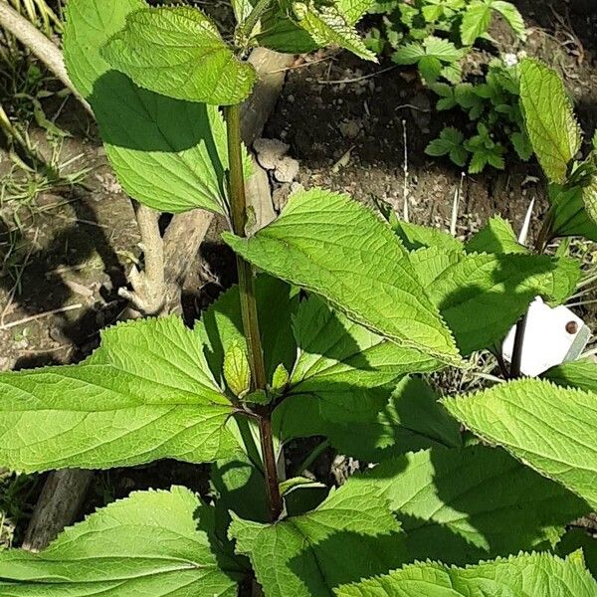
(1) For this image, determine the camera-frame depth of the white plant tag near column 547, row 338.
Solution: 104.1 cm.
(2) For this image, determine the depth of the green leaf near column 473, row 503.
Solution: 83.1 cm.
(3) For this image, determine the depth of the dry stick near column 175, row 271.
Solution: 107.6 cm.
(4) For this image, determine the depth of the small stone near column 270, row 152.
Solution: 119.5 cm.
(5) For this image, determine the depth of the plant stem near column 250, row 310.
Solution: 75.4 cm.
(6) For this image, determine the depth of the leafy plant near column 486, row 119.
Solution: 122.3 cm.
